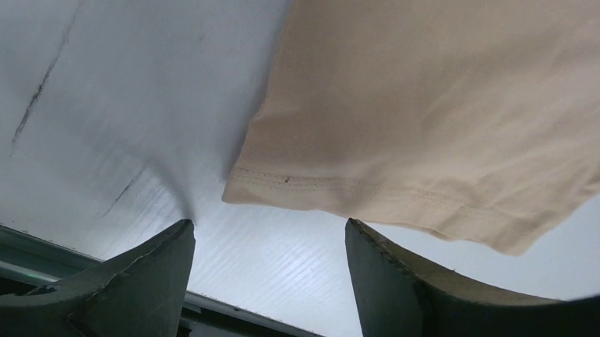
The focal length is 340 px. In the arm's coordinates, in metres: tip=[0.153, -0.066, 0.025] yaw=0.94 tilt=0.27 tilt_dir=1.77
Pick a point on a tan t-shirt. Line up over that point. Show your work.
Tan t-shirt: pixel (425, 130)
Where the gripper would land: (264, 214)
Gap right in the image: about 0.068 m
Gap up in the image: about 0.040 m
Image right, in the arm's axes = (cos(yaw), sin(yaw)) = (cos(0.94), sin(0.94)) = (0.590, 0.808)
Image up, in the arm's axes = (-sin(yaw), cos(yaw)) = (-0.808, 0.590)
Move = gap right * image right + gap up * image up = 0.068 * (0.590, 0.808) + 0.040 * (-0.808, 0.590) = (0.008, 0.079) m
Goal = tip + move = (0.153, -0.066) + (0.008, 0.079) = (0.161, 0.013) m
Length of the move = sqrt(0.008^2 + 0.079^2) = 0.079 m
Lined up before moving (within 0.02 m)? 0.079 >= 0.02, so no
